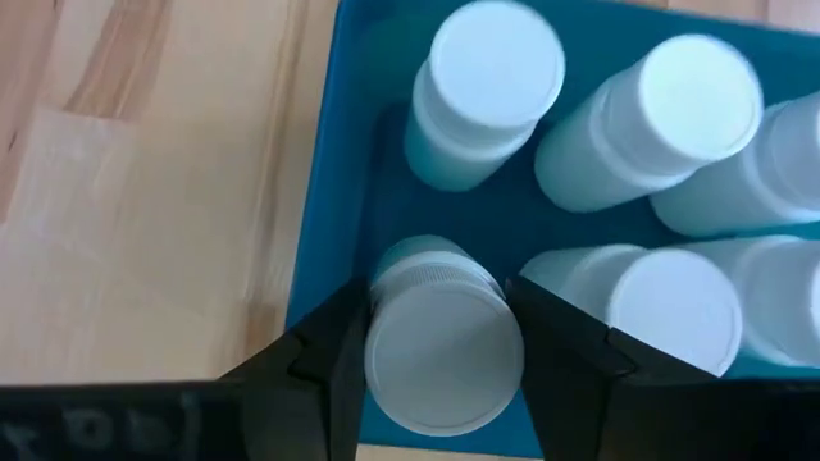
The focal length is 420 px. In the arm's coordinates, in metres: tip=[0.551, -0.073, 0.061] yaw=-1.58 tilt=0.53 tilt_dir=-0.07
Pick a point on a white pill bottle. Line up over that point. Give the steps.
White pill bottle: pixel (441, 346)
Where the gripper would land: (446, 299)
Gap right in the picture ≈ -0.004 m
Gap up in the picture ≈ -0.010 m
Picture right, in the arm's axes = (cos(yaw), sin(yaw)) = (cos(-1.58), sin(-1.58)) = (-0.009, -1.000)
Picture up, in the arm's axes = (-sin(yaw), cos(yaw)) = (1.000, -0.009)
Move = gap right × picture right + gap up × picture up = -0.004 × (-0.009, -1.000) + (-0.010) × (1.000, -0.009) = (-0.010, 0.004) m
Goal = tip + move = (0.551, -0.073) + (-0.010, 0.004) = (0.541, -0.069) m
Length of the move = √((-0.010)² + 0.004²) = 0.011 m
Already lined up (within 0.02 m)? 0.011 < 0.02, so yes
